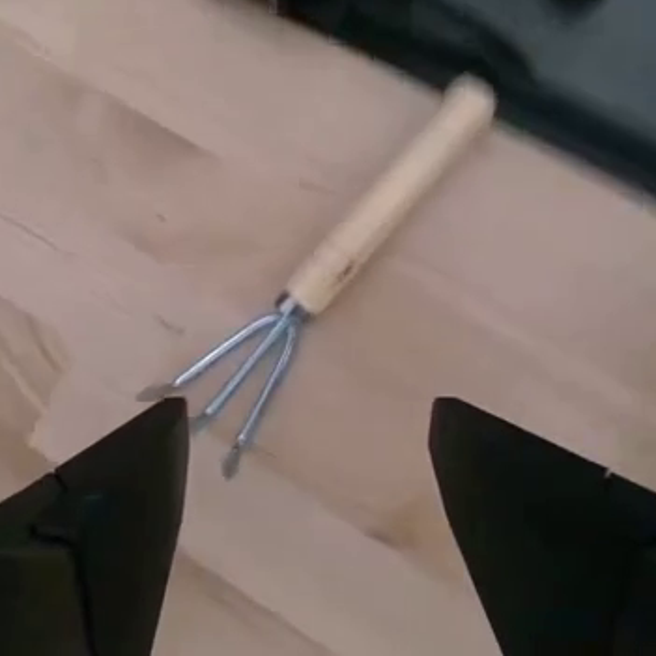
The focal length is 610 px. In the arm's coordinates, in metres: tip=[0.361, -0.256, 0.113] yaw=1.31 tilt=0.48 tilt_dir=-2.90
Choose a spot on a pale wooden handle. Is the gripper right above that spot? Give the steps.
Pale wooden handle: pixel (335, 262)
Spot straight below the gripper: (364, 398)
Error right in the picture ≈ -0.010 m
Error up in the picture ≈ 0.049 m
Picture right, in the arm's axes = (cos(yaw), sin(yaw)) = (cos(1.31), sin(1.31)) = (0.258, 0.966)
Picture up, in the arm's axes = (-sin(yaw), cos(yaw)) = (-0.966, 0.258)
Move = error right · picture right + error up · picture up = -0.010 · (0.258, 0.966) + 0.049 · (-0.966, 0.258) = (-0.050, 0.003) m
Goal = tip + move = (0.361, -0.256) + (-0.050, 0.003) = (0.311, -0.253) m
Distance to move = √((-0.050)² + 0.003²) = 0.050 m
Lined up (within 0.02 m)? 0.050 ≥ 0.02, so no
